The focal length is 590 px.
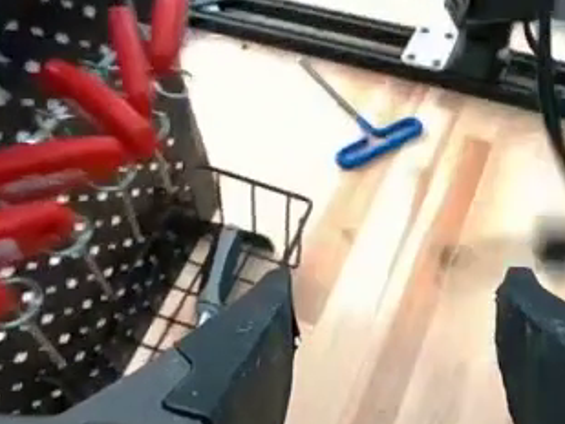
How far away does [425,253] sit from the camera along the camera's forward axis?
20.75 inches

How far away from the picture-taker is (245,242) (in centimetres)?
54.7

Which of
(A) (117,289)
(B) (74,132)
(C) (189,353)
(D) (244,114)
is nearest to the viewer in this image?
(C) (189,353)

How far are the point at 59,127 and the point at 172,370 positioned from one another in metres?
0.278

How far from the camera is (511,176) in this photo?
57.1cm

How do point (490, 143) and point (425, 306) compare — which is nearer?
point (425, 306)

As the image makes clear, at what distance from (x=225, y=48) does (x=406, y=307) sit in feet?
1.363

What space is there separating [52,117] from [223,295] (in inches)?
8.56

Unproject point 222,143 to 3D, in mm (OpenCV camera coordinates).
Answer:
(-63, -73, 641)

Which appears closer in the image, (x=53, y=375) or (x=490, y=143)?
(x=53, y=375)

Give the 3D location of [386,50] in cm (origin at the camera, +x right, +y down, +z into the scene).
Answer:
(12.4, -19.2, 69.0)

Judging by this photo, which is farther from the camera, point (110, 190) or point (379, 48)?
point (379, 48)

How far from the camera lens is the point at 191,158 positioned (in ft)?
1.528

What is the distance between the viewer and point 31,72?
306 mm

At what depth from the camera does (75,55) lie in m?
0.329

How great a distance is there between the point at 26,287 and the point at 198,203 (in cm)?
18.4

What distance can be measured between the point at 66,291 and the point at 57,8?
0.166 meters

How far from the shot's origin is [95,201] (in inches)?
14.69

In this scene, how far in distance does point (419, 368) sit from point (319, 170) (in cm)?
22.8

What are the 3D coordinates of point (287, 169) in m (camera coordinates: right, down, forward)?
(0.007, -0.044, 0.608)

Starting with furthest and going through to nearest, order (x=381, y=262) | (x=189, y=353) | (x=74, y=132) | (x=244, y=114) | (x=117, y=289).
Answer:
(x=244, y=114) > (x=381, y=262) > (x=117, y=289) > (x=74, y=132) > (x=189, y=353)

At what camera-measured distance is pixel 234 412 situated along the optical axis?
0.068 metres

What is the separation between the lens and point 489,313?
0.484 m
